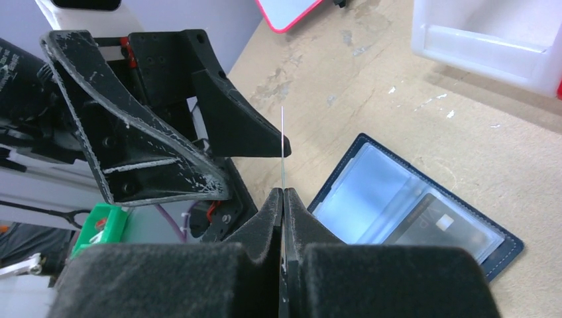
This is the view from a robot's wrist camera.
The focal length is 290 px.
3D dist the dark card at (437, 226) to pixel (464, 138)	7.7 cm
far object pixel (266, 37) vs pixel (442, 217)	pixel (266, 37)
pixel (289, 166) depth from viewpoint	38.6 cm
